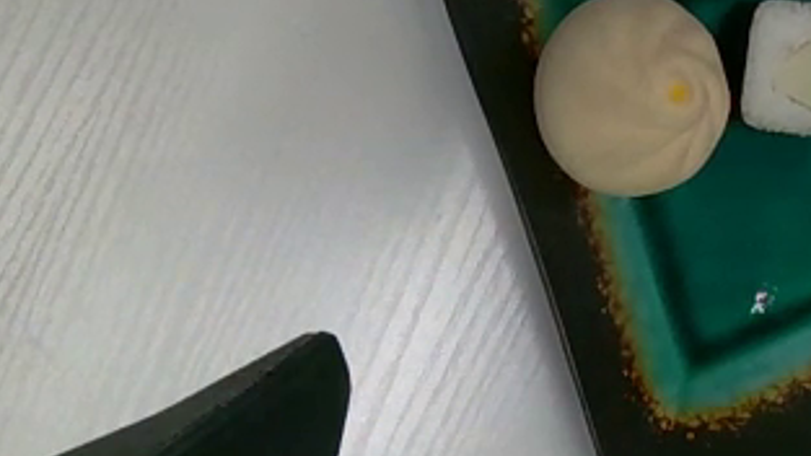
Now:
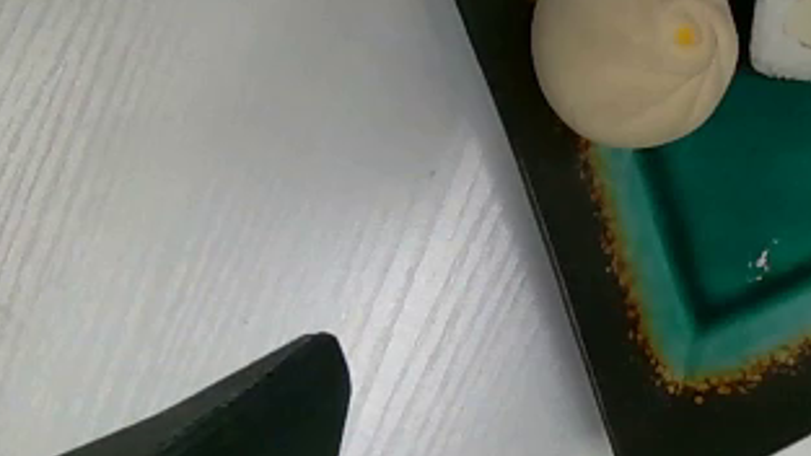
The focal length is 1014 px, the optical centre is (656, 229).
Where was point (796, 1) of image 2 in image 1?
[785, 59]
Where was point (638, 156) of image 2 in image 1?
[634, 203]
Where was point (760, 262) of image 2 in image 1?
[756, 303]
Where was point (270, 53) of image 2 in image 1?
[289, 103]
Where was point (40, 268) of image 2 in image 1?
[69, 302]
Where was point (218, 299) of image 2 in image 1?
[235, 333]
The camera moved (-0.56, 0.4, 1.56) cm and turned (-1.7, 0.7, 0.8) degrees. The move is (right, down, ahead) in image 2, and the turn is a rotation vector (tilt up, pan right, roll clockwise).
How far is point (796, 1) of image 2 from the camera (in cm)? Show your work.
Match in image 1: (785, 59)
Lens distortion: small
Without the rotation = (785, 59) rotated by (1.7, -0.7, -0.8) degrees = (770, 26)
Shift in x = 770 - 796 = -26 px
Pixels from centre = 770 - 656 = 114 px
Depth = (focal length · move right - pixels from centre · move ahead) / shift = (1014 · (-0.56) - 114 · 1.56) / (-26) = (-567.84 - 177.84) / (-26) = -745.68 / (-26) = 28.7 cm
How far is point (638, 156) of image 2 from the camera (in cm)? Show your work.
Match in image 1: (634, 203)
Lens distortion: small
Without the rotation = (634, 203) rotated by (1.7, -0.7, -0.8) degrees = (621, 173)
Shift in x = 621 - 638 = -17 px
Pixels from centre = 621 - 656 = -35 px
Depth = (focal length · move right - pixels from centre · move ahead) / shift = (1014 · (-0.56) - (-35) · 1.56) / (-17) = (-567.84 - (-54.6)) / (-17) = -513.24 / (-17) = 30.2 cm
